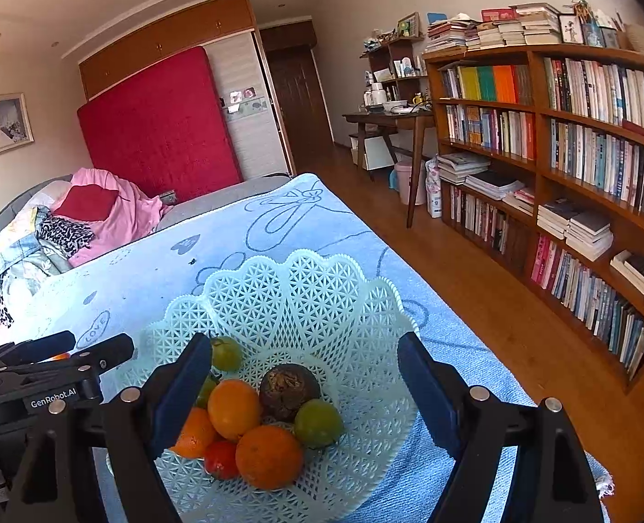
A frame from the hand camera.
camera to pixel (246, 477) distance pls About 11.8 centimeters
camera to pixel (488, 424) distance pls About 5.8 centimeters
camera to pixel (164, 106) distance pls About 242.5 centimeters
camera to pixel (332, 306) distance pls About 20.9 centimeters
